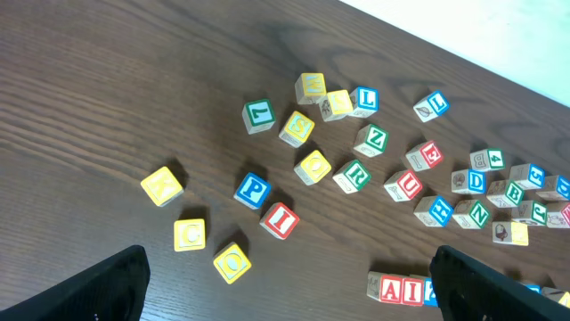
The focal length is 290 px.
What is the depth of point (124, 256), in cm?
8.6
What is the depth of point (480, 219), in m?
0.392
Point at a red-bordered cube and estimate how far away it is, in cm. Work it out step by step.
Position in the image: (280, 219)
Opposite edges: (270, 233), (289, 209)
Span in pixels = √((289 - 270)² + (233 - 209)²) = 31 px
Real span ≈ 3.3 cm
Depth = focal length · real span / span in pixels = 290 · 3.3 / 31 = 30.9 cm
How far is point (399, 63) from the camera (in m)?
0.448
